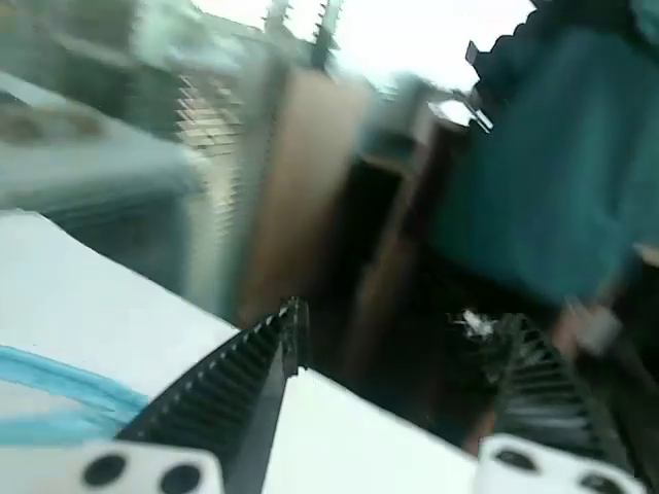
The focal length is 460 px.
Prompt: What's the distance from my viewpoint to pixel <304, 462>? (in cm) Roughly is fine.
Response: 41 cm.

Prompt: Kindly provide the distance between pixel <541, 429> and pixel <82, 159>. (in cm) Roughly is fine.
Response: 88 cm.

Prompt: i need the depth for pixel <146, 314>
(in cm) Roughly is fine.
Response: 54 cm.

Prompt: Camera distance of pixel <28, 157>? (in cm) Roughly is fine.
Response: 72 cm.

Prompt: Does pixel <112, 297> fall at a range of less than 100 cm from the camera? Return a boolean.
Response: True

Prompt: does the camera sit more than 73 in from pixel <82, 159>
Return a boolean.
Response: False

